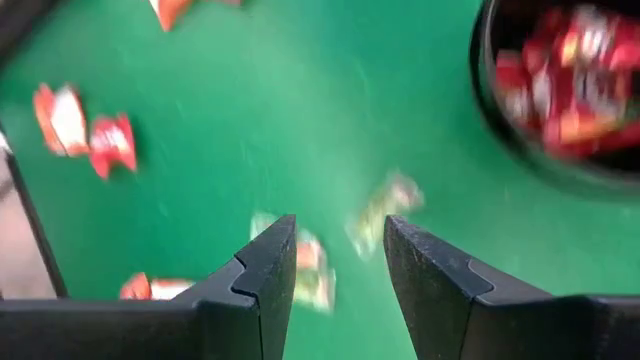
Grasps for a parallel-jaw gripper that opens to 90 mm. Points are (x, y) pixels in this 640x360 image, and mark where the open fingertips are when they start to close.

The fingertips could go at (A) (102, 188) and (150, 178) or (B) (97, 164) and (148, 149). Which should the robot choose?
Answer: B

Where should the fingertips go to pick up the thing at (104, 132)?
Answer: [[104, 180], [135, 113]]

